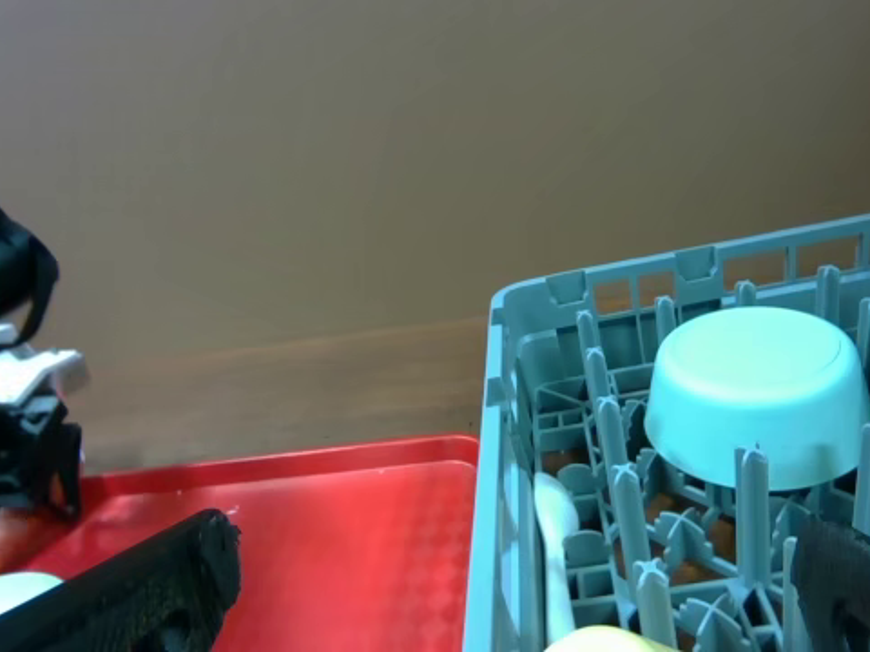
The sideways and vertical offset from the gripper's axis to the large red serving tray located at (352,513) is 4.3 inches left and 8.2 inches down.
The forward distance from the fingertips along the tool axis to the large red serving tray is 9.2 inches.
